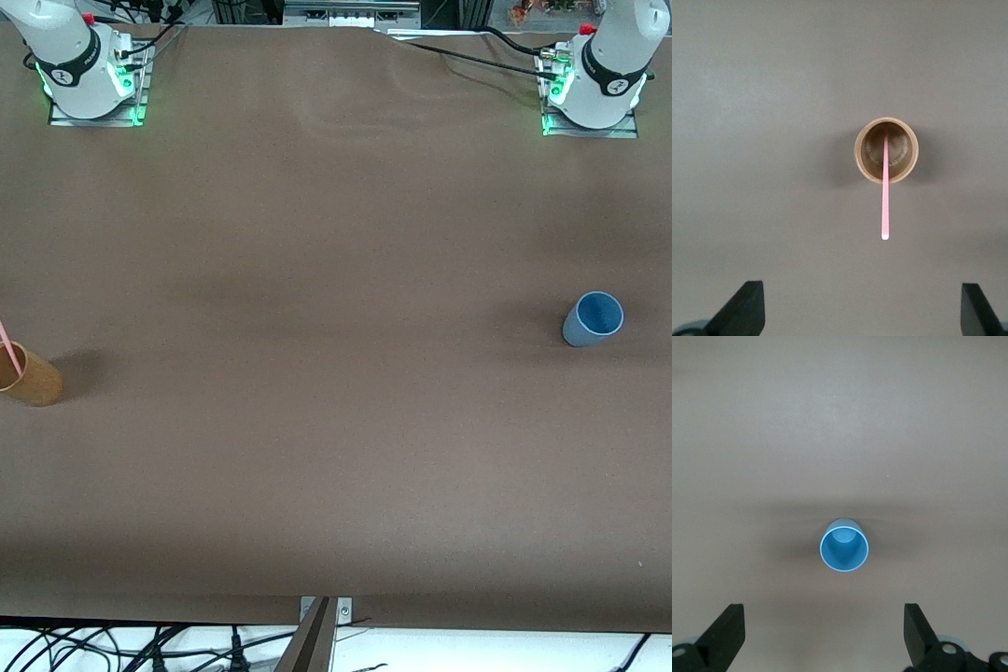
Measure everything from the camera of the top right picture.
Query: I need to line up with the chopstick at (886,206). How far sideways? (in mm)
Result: right 11 mm
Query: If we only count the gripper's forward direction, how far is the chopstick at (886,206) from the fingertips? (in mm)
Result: 222 mm
